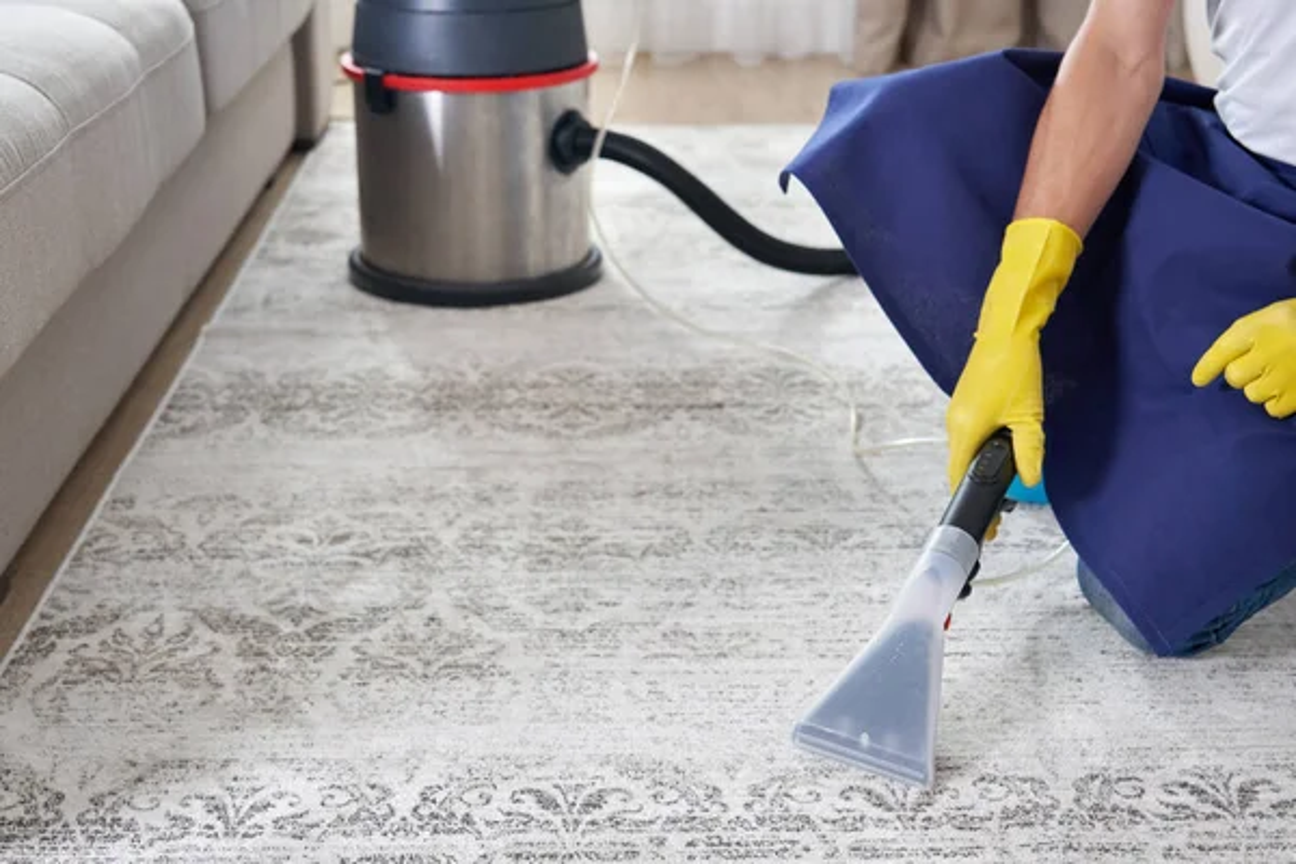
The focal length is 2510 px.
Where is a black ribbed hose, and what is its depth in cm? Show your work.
Pixel: (692, 197)
Edges: (556, 126), (852, 275)
Span in the image = sqrt((852 - 556)^2 + (275 - 126)^2) = 331 px
True span ≈ 44.3 cm
Distance from the camera = focal length * true span / span in the image = 2510 * 44.3 / 331 = 335.9 cm
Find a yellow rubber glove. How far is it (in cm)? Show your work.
Pixel: (1011, 348)
Edges: (955, 487), (1044, 219)
Span in the image = sqrt((1044 - 955)^2 + (487 - 219)^2) = 282 px
True span ≈ 26.2 cm
Distance from the camera = focal length * true span / span in the image = 2510 * 26.2 / 282 = 233.2 cm
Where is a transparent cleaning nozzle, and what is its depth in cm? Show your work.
Pixel: (910, 644)
Edges: (858, 765), (1005, 433)
Span in the image = sqrt((1005 - 858)^2 + (765 - 433)^2) = 363 px
True span ≈ 32.0 cm
Distance from the camera = focal length * true span / span in the image = 2510 * 32.0 / 363 = 221.3 cm
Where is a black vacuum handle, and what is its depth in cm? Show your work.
Pixel: (983, 487)
Edges: (962, 530), (1009, 433)
Span in the image = sqrt((1009 - 962)^2 + (530 - 433)^2) = 108 px
True span ≈ 9.9 cm
Distance from the camera = focal length * true span / span in the image = 2510 * 9.9 / 108 = 230.1 cm
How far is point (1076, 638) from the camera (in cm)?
241.1
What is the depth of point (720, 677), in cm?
233.1
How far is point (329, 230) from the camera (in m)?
3.633
